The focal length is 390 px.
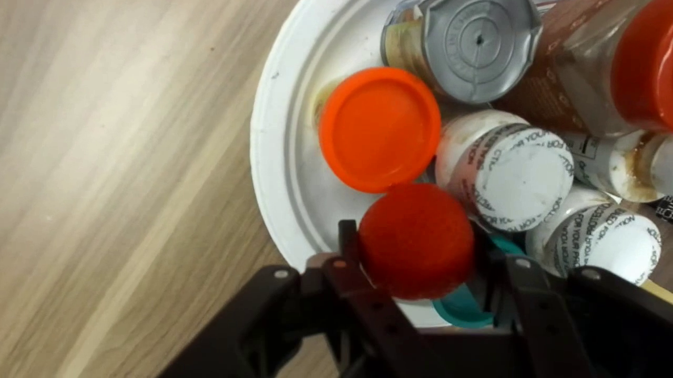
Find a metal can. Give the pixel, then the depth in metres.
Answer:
[476,50], 0.143 metres

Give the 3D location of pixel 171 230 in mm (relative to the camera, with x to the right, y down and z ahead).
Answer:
(-91, 22, 212)

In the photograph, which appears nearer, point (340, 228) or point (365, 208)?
point (340, 228)

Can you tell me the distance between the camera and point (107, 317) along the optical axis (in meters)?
0.222

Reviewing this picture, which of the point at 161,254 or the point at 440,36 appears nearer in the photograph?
the point at 440,36

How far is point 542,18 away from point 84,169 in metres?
0.226

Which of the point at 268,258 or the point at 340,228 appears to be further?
the point at 268,258

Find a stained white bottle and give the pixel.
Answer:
[628, 168]

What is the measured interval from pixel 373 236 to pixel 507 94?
9.9 cm

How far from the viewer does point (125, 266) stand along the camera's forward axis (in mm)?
214

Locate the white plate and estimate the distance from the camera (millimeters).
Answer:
(271, 137), 182 millimeters

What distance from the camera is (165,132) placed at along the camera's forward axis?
19.5 cm

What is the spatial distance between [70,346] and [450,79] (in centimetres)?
25.0

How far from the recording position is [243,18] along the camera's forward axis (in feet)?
0.606

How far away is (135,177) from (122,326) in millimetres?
93

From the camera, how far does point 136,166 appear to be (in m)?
0.198

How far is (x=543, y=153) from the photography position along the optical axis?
5.41 inches

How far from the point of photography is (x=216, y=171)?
0.206 metres

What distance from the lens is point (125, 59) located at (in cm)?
18.2

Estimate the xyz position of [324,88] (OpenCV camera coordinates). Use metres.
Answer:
(-0.007, -0.052, 0.192)
